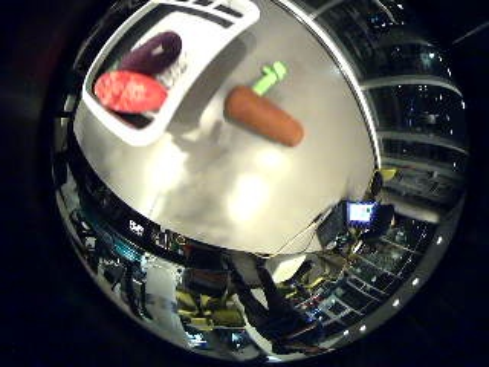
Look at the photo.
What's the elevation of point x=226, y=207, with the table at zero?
0.000m
